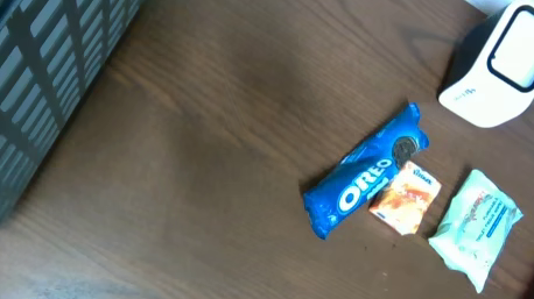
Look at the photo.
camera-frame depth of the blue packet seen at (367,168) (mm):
413
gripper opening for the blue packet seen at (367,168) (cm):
5.6
